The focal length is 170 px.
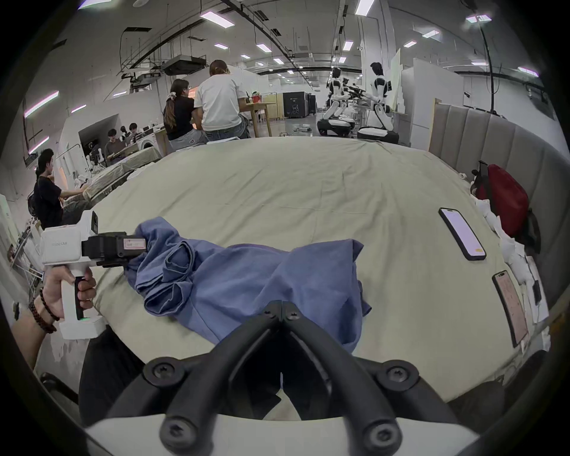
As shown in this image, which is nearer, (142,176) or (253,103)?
(142,176)

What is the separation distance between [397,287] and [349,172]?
0.378 meters

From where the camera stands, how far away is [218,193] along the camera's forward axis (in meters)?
0.418

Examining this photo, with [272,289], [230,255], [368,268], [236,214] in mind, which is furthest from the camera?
[236,214]

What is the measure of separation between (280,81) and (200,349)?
809.3 centimetres

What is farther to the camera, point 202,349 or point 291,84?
point 291,84

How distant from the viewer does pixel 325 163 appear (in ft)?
1.733

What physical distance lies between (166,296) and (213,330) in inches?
2.77

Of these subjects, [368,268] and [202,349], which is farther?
[368,268]

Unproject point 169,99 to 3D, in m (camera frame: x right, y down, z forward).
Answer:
(-1.121, -1.253, 1.056)

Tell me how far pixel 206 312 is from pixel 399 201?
0.427 metres

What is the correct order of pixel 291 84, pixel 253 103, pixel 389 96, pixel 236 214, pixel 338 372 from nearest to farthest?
pixel 338 372, pixel 236 214, pixel 253 103, pixel 389 96, pixel 291 84

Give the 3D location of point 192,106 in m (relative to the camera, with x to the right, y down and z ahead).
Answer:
(-0.887, -1.163, 1.181)

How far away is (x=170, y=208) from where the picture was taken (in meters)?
0.388

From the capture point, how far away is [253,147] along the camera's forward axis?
0.790 metres

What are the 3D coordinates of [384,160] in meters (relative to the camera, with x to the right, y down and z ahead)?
(0.392, -0.266, 0.559)

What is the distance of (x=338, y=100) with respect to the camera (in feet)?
8.723

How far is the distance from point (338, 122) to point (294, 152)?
3.131 metres

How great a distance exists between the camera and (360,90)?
1810 mm

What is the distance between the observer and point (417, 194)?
1.181 ft

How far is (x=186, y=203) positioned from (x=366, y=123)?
12.940 feet

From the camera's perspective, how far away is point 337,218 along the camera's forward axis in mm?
306

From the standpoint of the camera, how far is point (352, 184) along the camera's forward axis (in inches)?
15.91
